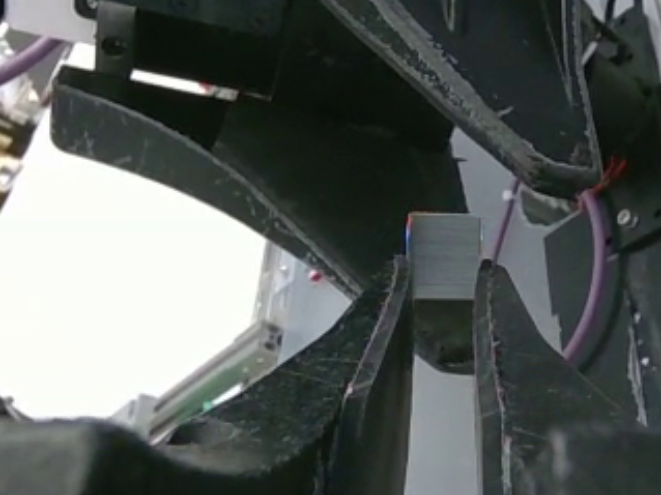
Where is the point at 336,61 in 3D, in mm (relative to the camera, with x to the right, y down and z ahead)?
(2, -46, 203)

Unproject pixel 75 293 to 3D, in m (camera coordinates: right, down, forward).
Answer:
(-0.414, 0.072, 1.452)

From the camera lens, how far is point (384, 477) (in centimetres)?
9.8

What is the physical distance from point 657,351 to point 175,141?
34.5cm

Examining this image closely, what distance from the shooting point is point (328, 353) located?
10.2 centimetres

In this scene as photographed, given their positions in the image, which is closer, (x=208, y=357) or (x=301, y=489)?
(x=301, y=489)

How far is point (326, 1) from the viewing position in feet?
0.484

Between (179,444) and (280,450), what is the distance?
0.40 inches

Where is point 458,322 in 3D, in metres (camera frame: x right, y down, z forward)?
(0.023, 0.013, 0.148)

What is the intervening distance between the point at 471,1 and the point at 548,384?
0.280ft

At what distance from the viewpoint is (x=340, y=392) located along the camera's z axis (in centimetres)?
8.9

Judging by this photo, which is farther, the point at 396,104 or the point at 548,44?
the point at 396,104

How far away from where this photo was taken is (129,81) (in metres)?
0.201

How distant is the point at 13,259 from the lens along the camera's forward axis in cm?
181.9

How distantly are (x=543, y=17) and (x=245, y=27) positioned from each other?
0.077 meters

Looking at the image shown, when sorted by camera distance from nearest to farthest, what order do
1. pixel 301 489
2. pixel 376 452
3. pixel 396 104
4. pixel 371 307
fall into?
pixel 301 489, pixel 376 452, pixel 371 307, pixel 396 104

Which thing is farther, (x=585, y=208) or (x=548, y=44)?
(x=585, y=208)

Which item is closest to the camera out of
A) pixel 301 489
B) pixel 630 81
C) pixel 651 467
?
pixel 651 467

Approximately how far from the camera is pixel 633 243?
0.487 m

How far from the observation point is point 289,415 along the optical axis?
0.083m

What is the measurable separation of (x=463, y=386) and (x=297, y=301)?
0.336 metres

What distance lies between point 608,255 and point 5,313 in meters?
1.447

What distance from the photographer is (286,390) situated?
0.091 metres
